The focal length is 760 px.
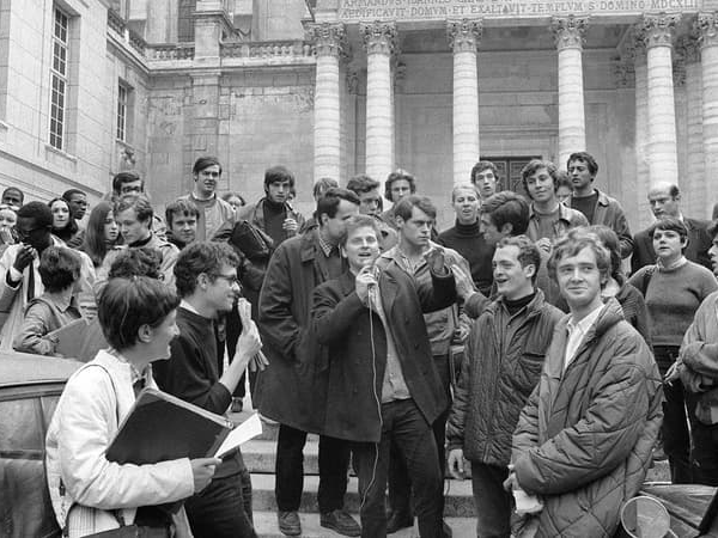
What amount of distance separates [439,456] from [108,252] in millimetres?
3396

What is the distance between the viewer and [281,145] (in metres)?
27.8

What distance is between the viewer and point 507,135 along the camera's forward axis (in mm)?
27707

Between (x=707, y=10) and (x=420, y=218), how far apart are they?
2290 cm

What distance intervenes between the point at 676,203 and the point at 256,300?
455cm

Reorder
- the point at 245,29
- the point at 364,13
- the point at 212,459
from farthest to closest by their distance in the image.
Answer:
the point at 245,29 > the point at 364,13 > the point at 212,459

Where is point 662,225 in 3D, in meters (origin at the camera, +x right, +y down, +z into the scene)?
(2.50, -0.36, 6.23)

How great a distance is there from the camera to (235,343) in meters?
7.37

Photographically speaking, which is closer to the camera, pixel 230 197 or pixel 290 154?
pixel 230 197

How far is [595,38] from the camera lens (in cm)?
2716

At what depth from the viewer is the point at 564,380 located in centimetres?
371

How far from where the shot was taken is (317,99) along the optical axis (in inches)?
1002

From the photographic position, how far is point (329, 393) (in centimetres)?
518

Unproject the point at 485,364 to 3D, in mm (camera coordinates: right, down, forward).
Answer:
(769, 579, 4617)

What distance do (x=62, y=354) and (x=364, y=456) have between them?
208 cm

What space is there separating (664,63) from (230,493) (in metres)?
24.1

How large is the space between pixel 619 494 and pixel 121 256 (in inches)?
122

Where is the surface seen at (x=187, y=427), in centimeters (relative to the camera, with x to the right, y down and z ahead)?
(-62, 57, 274)

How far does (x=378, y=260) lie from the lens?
5.24 m

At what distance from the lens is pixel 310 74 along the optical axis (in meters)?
27.8

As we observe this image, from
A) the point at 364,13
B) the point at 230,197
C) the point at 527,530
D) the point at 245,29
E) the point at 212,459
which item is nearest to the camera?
the point at 212,459

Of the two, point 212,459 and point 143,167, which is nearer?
point 212,459

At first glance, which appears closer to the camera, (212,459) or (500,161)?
(212,459)
